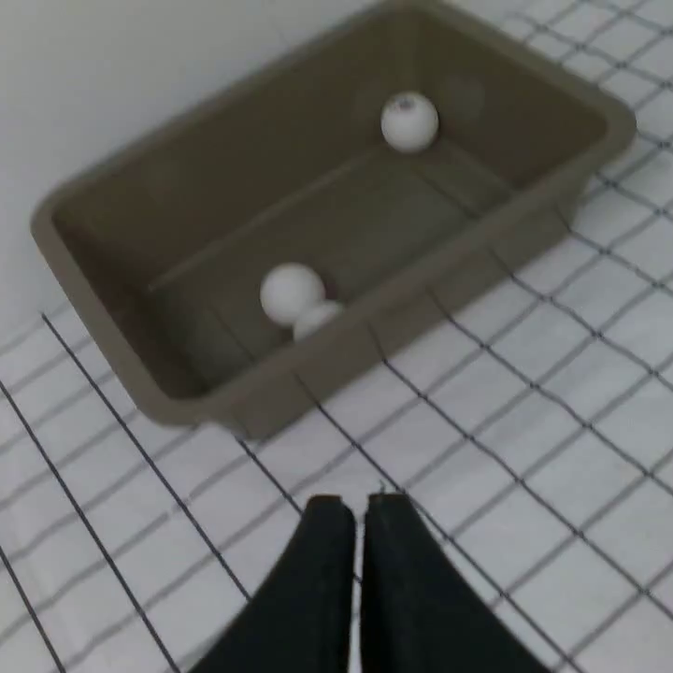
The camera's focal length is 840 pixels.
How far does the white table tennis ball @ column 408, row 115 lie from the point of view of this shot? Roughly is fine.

Estimated at 59 centimetres.

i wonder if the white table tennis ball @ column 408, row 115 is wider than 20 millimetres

Yep

